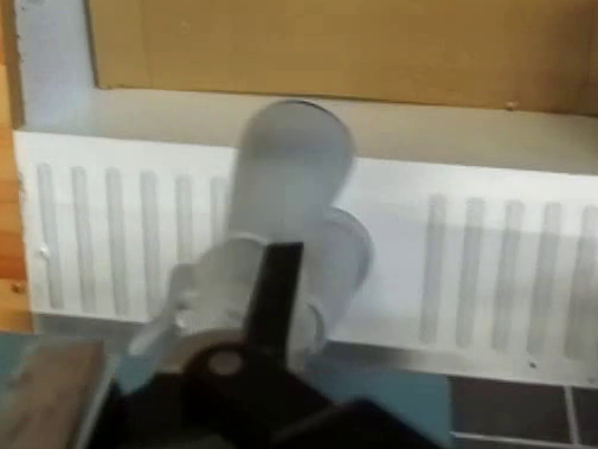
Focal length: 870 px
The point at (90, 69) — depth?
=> 533 millimetres.
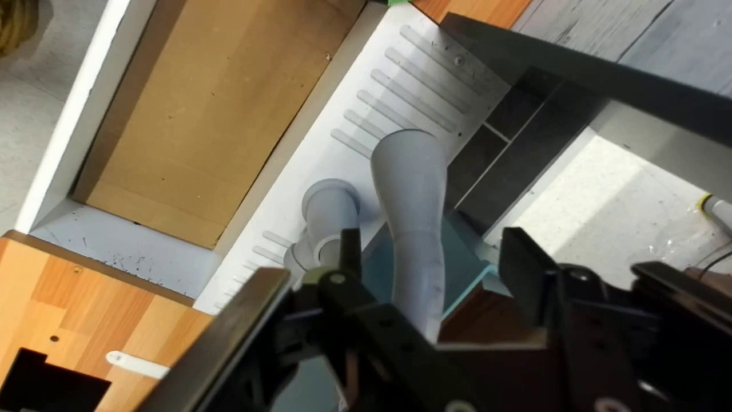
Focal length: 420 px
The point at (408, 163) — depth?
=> 181 millimetres.
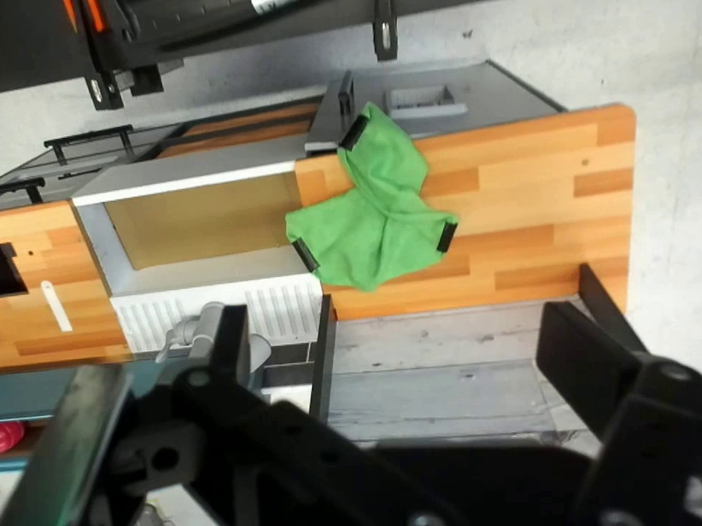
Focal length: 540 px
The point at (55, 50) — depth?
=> 513 millimetres.
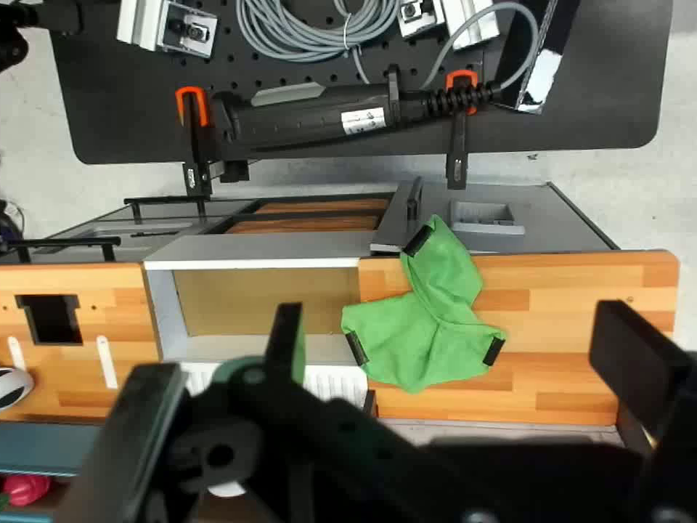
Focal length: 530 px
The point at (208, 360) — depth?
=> 831 millimetres.
